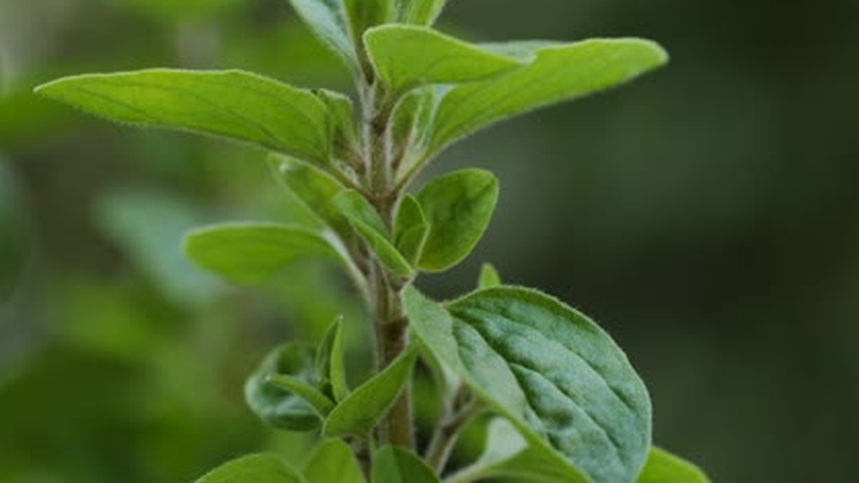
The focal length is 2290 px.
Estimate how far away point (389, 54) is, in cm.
14.4
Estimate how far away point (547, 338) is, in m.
0.144
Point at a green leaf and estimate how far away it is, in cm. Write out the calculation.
Location: (206, 105)
Edge pixels: (38, 87), (329, 124)
Size in pixels = sqrt((329 - 38)**2 + (124 - 87)**2) = 293 px
Physical size ~ 1.9 cm
Depth = focal length * physical size / size in pixels = 2290 * 1.9 / 293 = 14.8 cm
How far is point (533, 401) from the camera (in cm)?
13.7
